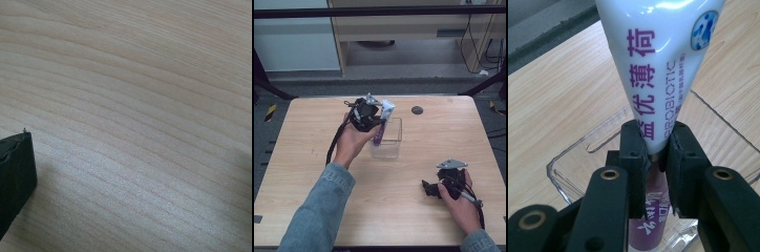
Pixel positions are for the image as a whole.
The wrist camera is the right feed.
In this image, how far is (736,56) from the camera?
1.111 feet

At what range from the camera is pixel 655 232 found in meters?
0.142

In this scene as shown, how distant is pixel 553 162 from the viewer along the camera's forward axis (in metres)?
0.136

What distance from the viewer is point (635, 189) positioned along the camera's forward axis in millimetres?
79

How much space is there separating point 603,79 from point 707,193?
0.900 feet

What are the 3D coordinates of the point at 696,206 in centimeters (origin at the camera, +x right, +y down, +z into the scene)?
(2.2, 2.9, 8.2)

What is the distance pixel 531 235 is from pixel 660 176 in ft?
0.209

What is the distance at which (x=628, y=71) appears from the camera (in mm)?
67

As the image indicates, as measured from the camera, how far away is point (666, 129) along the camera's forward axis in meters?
0.084

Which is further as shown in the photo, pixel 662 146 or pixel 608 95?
pixel 608 95

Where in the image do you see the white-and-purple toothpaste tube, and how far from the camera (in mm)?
(659, 79), 67 mm

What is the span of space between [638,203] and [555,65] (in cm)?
30.6

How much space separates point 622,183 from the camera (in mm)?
68

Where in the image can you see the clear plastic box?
(743, 152)

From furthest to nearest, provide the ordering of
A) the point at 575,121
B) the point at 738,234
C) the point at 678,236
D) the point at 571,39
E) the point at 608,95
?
the point at 571,39 → the point at 608,95 → the point at 575,121 → the point at 678,236 → the point at 738,234

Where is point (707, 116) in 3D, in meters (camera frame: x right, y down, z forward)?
(0.054, -0.007, 0.167)

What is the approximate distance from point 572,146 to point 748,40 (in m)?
0.337

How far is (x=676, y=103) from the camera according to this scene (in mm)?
76

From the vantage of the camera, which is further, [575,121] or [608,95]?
[608,95]
